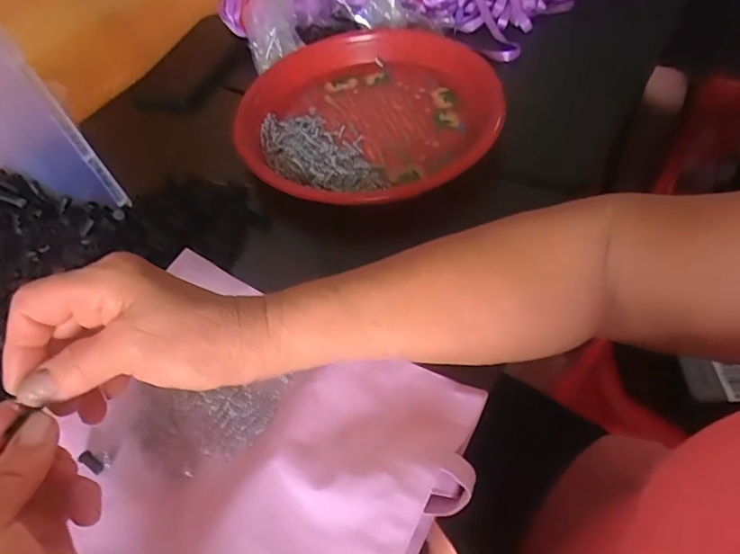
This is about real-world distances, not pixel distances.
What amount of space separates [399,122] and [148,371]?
33.5 centimetres

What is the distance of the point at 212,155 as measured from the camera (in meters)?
0.52

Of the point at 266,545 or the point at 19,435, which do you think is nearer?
the point at 19,435

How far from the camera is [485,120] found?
47.7 centimetres

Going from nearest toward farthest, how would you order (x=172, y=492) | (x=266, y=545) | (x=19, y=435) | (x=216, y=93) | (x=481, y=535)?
1. (x=19, y=435)
2. (x=266, y=545)
3. (x=172, y=492)
4. (x=481, y=535)
5. (x=216, y=93)

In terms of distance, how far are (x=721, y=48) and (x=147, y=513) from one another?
1.02m

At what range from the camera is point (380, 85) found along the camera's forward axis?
21.04 inches

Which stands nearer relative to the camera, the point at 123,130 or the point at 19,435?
the point at 19,435

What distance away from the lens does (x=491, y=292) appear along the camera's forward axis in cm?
30.6

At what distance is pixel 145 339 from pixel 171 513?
12.1cm

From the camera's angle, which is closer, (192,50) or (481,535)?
(481,535)

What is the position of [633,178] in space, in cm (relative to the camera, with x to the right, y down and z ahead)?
(58.1, -21.8, 118.7)

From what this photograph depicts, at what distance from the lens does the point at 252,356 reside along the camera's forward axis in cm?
27.7

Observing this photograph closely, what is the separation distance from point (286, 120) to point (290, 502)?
36.0 centimetres

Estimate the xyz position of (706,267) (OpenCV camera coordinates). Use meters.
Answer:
(0.165, -0.005, 0.265)

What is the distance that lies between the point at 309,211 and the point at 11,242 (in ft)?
0.82

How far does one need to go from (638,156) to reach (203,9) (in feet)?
2.90

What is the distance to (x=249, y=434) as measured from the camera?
32.9cm

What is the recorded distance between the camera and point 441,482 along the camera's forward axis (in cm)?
29.1

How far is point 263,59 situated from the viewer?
1.785 ft

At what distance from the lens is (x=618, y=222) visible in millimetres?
309

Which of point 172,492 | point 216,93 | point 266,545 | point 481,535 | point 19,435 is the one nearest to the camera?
point 19,435

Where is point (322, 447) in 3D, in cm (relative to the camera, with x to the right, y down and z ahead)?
(-2.7, 9.8, 30.8)
